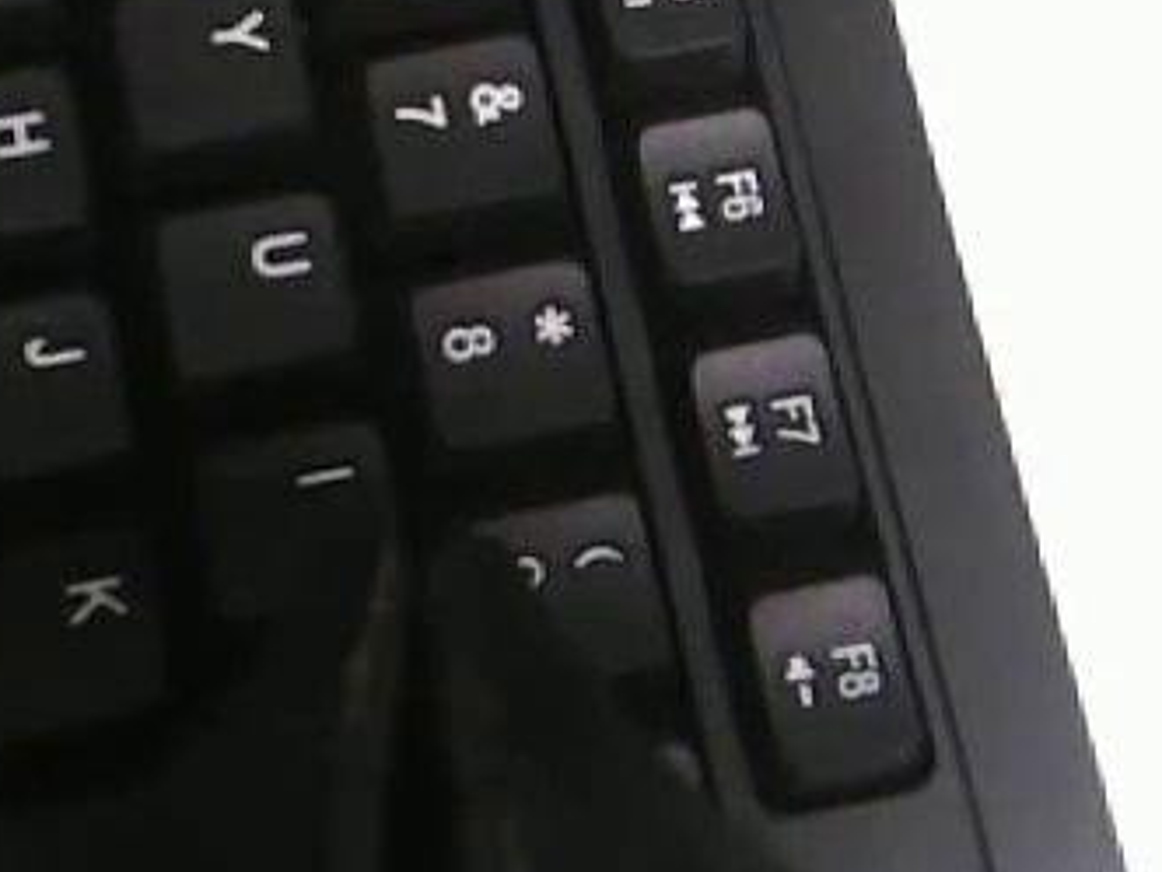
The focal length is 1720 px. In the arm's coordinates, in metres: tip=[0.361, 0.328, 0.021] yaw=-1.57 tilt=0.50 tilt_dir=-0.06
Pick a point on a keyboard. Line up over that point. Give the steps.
Keyboard: pixel (110, 54)
Going straight down, the gripper lands at: (405, 738)
Offset right in the image: about -0.025 m
Offset up in the image: about 0.053 m
Image right, in the arm's axes = (cos(yaw), sin(yaw)) = (cos(-1.57), sin(-1.57)) = (0.001, -1.000)
Image up, in the arm's axes = (-sin(yaw), cos(yaw)) = (1.000, 0.001)
Move = offset right * image right + offset up * image up = -0.025 * (0.001, -1.000) + 0.053 * (1.000, 0.001) = (0.053, 0.025) m
Target = tip + move = (0.361, 0.328) + (0.053, 0.025) = (0.414, 0.353) m
Distance to move = sqrt(0.053^2 + 0.025^2) = 0.059 m
Already lined up (within 0.02 m)? 0.059 >= 0.02, so no
